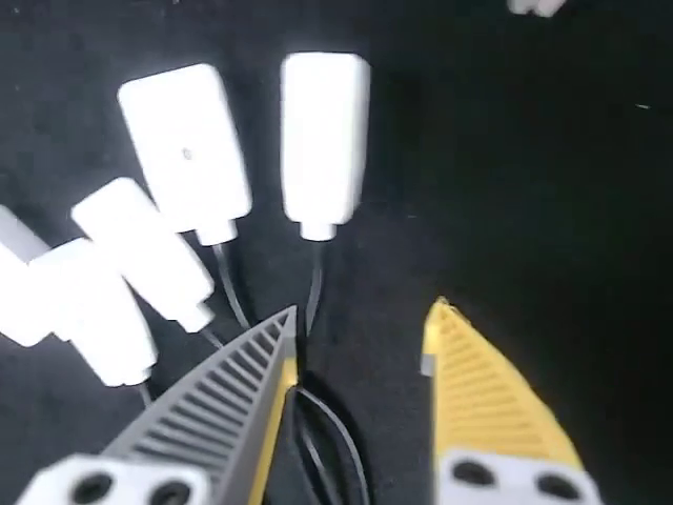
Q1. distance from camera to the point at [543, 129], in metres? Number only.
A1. 0.158

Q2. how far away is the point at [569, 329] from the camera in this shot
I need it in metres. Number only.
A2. 0.171

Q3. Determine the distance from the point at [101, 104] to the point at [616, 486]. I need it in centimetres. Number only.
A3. 24.2

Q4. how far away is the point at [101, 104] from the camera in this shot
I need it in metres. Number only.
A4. 0.178

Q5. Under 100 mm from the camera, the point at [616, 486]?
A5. No

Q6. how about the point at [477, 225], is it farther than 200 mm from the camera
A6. No

